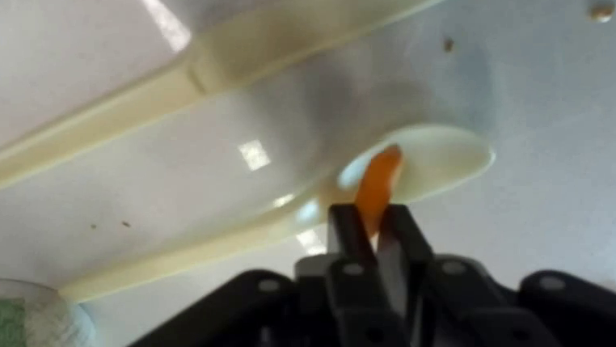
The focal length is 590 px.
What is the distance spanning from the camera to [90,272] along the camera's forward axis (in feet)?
0.635

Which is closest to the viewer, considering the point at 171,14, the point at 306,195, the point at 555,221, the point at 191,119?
the point at 171,14

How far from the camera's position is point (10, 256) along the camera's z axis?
7.18 inches

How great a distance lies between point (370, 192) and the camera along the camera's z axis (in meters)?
0.169

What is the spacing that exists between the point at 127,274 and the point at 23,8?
3.90 inches

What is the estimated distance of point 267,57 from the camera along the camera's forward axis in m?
0.145

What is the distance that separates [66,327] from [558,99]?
0.167 m

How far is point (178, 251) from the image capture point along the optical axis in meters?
0.191

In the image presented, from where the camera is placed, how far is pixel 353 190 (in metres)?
0.182

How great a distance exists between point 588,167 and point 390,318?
11.4 cm

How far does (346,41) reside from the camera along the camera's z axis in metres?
0.145

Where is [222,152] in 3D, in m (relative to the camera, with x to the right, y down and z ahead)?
(-0.024, -0.006, 0.164)

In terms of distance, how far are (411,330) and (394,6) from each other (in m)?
0.074

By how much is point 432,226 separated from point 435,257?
6.5 centimetres

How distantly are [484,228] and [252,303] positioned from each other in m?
0.115

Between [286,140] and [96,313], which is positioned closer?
[286,140]

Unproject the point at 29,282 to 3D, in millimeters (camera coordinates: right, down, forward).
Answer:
(-94, 37, 192)

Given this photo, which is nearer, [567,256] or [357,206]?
[357,206]

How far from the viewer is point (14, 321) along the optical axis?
179 millimetres

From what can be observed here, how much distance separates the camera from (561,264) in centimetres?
22.4

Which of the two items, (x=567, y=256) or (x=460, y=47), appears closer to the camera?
(x=460, y=47)

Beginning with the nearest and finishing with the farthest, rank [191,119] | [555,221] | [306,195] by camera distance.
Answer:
[191,119]
[306,195]
[555,221]

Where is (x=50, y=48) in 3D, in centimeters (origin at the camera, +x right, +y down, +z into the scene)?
(-6.0, -2.9, 13.5)
